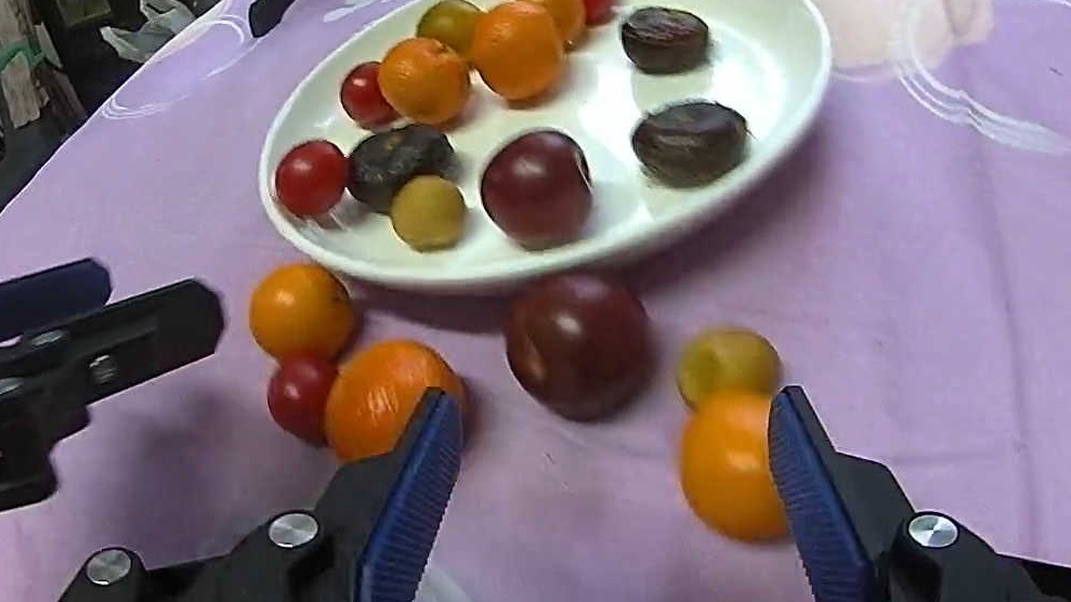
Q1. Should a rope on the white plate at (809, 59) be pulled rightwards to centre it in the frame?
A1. No.

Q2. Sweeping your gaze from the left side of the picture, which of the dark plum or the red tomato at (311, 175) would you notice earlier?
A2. The red tomato.

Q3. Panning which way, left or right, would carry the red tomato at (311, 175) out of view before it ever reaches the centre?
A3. Right.

